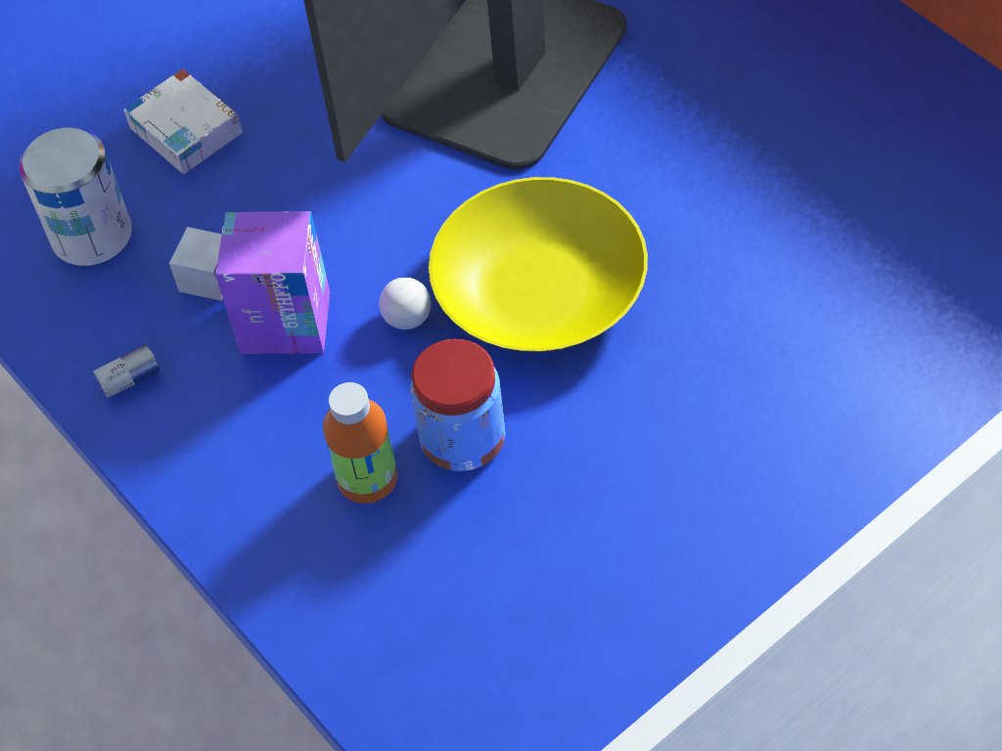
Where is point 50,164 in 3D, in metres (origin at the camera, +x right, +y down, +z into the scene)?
(-0.385, -0.180, 1.576)

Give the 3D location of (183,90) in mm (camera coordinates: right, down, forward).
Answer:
(-297, -267, 1728)

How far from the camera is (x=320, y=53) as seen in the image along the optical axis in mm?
1407

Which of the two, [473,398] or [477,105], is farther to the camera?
[477,105]

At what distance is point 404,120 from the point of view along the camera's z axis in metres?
1.712

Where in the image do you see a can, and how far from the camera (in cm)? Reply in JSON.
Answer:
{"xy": [76, 196], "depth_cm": 157.1}

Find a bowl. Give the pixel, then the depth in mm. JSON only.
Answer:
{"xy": [538, 264], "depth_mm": 1616}

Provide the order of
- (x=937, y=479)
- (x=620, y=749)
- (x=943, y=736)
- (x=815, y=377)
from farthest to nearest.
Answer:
1. (x=943, y=736)
2. (x=815, y=377)
3. (x=937, y=479)
4. (x=620, y=749)

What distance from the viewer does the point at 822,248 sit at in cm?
161.1

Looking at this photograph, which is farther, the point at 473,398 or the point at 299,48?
the point at 299,48

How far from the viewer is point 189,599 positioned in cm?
223.7

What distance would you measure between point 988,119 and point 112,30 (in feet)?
2.773

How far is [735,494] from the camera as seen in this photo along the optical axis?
1478mm

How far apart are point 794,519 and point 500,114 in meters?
0.492

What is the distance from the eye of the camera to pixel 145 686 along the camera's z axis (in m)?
2.176

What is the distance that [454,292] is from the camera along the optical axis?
158.5 centimetres

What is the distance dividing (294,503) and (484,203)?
0.322m

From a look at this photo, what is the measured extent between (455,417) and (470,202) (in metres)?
0.255

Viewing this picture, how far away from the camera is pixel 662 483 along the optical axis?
1.488 m
